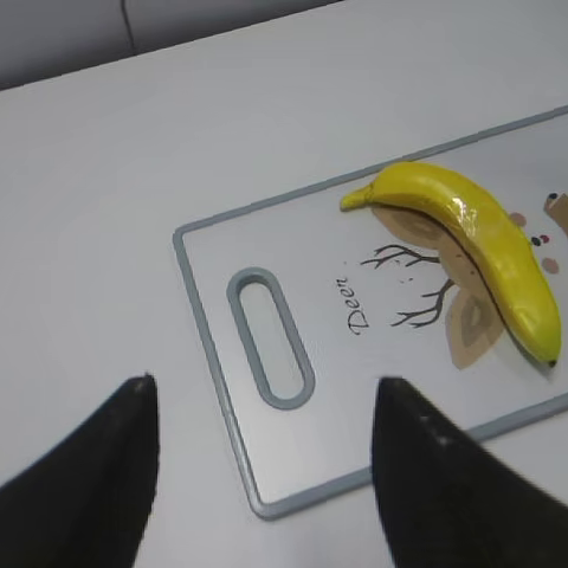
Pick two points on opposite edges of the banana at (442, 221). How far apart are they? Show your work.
Actual span ~ 15.8 cm
Edges: (380, 173), (558, 311)
Span in pixels = sqrt((558 - 380)**2 + (311 - 173)**2) = 225 px
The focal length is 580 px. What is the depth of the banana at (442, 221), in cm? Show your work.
Distance from the camera = focal length * actual span / span in pixels = 580 * 15.8 / 225 = 40.7 cm
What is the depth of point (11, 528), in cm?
6.8
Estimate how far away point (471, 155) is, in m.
0.479
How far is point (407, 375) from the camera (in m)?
0.397
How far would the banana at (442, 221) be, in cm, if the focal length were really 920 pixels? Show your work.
Distance from the camera = focal length * actual span / span in pixels = 920 * 15.8 / 225 = 64.6 cm
